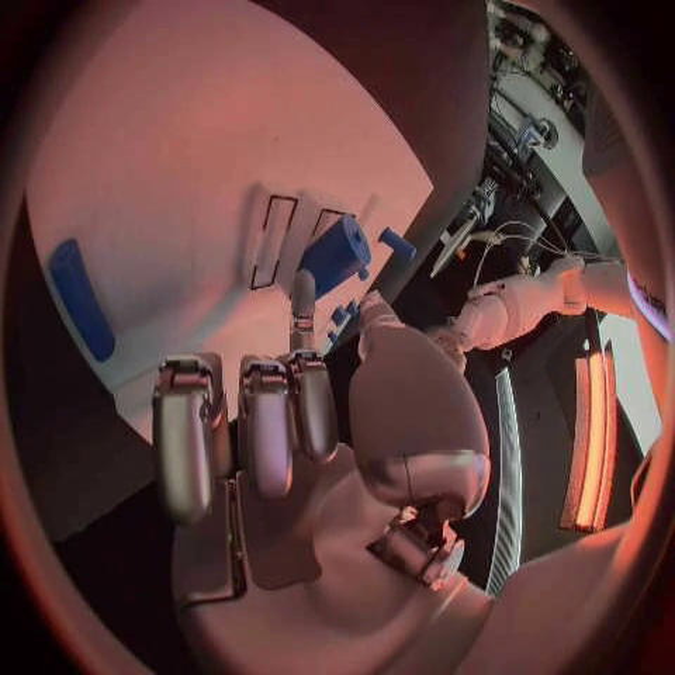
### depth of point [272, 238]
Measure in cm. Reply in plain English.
I'd estimate 10.4 centimeters.

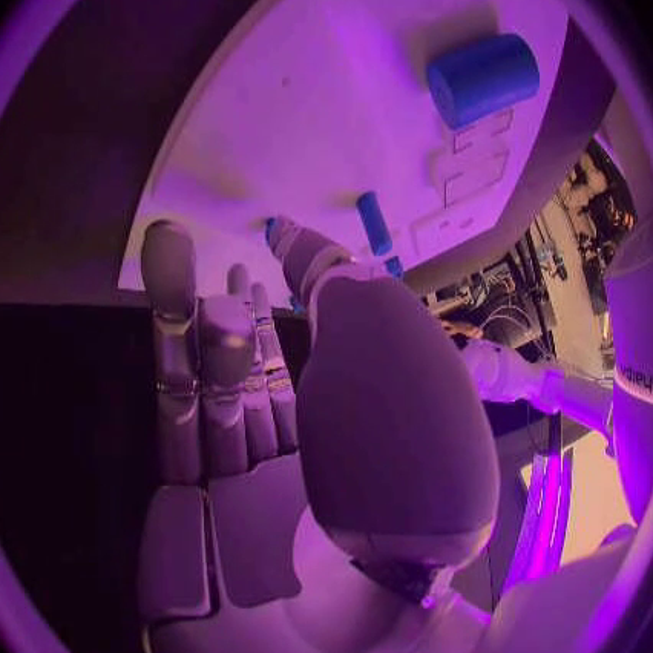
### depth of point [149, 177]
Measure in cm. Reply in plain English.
I'd estimate 7.6 centimeters.

